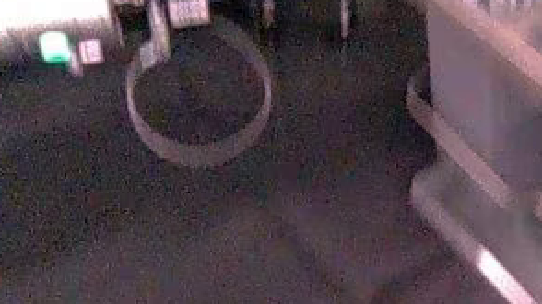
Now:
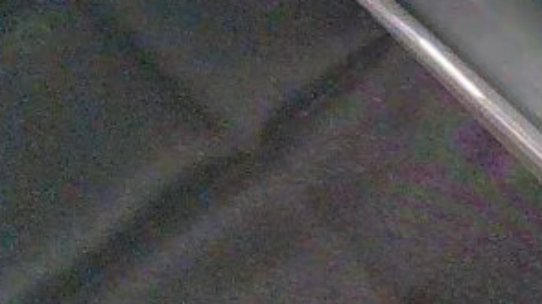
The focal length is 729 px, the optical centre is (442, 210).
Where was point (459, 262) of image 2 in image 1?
out of view
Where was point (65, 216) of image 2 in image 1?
out of view
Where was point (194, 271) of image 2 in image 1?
out of view
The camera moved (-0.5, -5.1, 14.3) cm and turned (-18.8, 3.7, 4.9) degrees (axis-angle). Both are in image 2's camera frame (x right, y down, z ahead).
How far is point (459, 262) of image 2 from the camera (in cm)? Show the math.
Same point in image 1: out of view, so can't triangulate
Depth by eye ~ 23.0 cm
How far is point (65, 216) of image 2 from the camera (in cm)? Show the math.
Same point in image 1: out of view, so can't triangulate
Depth by eye ~ 24.5 cm
